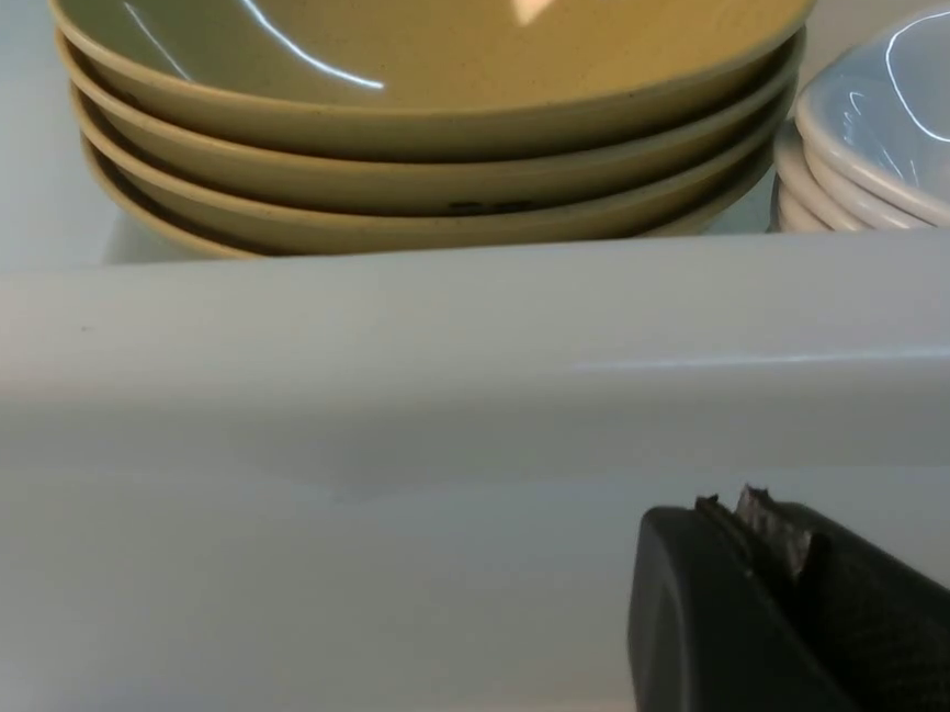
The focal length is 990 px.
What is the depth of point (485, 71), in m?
0.345
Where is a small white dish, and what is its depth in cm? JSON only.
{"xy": [920, 112], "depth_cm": 25.5}
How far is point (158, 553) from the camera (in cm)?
19.0
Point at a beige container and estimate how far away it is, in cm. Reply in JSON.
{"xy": [365, 41], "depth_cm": 35.6}
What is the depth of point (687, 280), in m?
0.142
